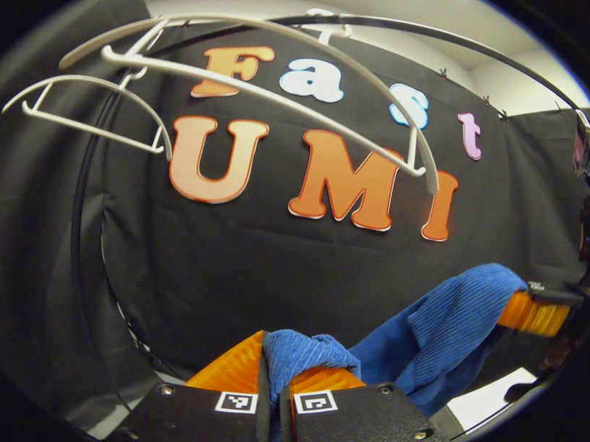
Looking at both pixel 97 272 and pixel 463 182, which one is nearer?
pixel 97 272

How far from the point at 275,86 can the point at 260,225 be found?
55.3 centimetres

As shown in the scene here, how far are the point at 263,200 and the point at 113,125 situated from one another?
0.665m

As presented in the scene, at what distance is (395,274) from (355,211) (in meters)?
0.312

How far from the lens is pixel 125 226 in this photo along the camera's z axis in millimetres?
666

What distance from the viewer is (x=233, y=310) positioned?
74.4 cm

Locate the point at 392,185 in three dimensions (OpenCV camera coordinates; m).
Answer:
(0.340, -0.137, 0.740)

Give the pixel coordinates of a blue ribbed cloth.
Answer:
[436,318]

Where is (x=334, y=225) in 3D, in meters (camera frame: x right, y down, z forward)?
(0.127, 0.016, 0.732)

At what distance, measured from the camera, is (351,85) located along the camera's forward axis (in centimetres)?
70.2

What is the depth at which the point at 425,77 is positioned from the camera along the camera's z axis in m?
0.768

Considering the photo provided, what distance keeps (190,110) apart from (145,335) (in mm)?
1078

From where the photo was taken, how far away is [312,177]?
27.97 inches

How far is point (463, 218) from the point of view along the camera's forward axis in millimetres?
811

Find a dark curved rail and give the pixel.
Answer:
(464,40)

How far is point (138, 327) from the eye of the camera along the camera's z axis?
72.8 centimetres

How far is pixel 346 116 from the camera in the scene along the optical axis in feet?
2.323
